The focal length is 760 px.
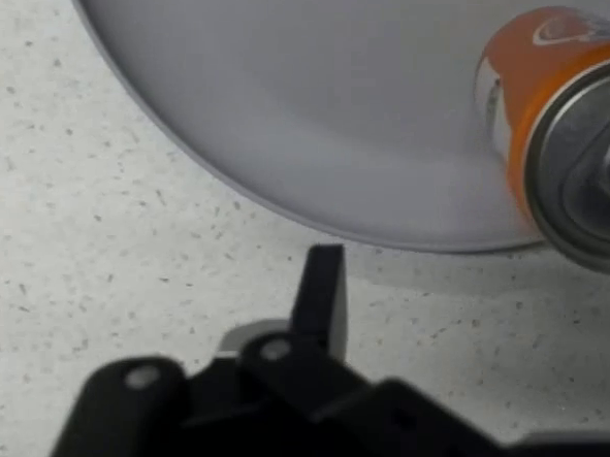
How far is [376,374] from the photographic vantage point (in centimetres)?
31.3

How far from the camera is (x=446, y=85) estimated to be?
267 mm

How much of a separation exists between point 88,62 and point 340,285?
0.180m

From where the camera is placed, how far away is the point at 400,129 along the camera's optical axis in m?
0.274

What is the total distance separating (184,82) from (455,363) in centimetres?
15.3

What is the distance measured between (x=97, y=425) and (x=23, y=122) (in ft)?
0.709

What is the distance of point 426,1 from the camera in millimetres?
259

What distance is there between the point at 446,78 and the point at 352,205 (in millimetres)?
58

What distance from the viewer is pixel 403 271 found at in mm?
296

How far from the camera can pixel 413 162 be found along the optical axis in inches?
10.91

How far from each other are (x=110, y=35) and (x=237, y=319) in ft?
0.390

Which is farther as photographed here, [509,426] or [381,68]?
[509,426]

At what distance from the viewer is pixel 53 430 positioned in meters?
0.341

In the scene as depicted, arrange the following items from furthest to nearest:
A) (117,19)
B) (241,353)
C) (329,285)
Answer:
(117,19) > (329,285) > (241,353)

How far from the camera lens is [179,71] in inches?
10.75

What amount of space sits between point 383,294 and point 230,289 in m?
0.061

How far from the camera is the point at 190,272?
308 millimetres

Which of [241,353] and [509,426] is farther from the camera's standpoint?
[509,426]

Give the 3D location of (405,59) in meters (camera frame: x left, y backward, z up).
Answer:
(-0.036, -0.266, 0.061)

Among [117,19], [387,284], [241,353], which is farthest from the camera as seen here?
[387,284]

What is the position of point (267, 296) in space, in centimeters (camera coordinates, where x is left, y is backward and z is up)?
(1.4, -30.7, -2.7)

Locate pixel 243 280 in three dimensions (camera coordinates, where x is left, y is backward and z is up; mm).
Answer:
(24, -306, -20)

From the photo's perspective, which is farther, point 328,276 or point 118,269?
point 118,269
